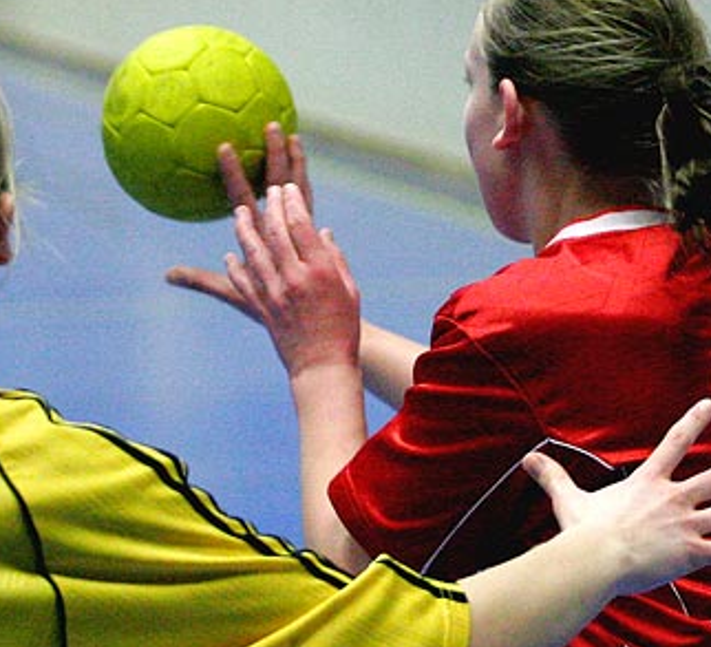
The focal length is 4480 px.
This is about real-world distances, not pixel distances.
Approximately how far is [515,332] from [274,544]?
0.57 m

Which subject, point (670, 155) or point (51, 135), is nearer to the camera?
point (670, 155)

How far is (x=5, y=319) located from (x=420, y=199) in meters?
3.91

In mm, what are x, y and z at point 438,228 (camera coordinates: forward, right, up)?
(16763, 309, 355)

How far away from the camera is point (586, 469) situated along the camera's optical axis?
4.22 m

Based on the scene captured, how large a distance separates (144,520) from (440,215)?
1373 centimetres

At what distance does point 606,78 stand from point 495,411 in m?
0.36

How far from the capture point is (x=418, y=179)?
18.8 m

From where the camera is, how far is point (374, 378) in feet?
17.1

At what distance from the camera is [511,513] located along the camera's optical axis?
4369 millimetres

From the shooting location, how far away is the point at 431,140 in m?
19.3

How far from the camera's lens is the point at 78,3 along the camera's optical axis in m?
26.4

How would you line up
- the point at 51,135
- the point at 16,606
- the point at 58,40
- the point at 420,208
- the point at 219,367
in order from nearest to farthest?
the point at 16,606, the point at 219,367, the point at 420,208, the point at 51,135, the point at 58,40

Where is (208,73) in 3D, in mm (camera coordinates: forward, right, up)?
(5528, -181, 308)

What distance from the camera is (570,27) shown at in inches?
173

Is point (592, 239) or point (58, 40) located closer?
point (592, 239)

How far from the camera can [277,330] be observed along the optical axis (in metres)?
4.70

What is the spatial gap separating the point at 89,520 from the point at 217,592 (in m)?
0.16

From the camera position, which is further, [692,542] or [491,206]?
[491,206]

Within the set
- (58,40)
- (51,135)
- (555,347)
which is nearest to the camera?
(555,347)

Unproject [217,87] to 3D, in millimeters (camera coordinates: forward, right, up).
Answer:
(5502, -169, 290)

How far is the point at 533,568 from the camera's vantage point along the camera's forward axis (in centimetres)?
377

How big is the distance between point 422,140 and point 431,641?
51.7 feet
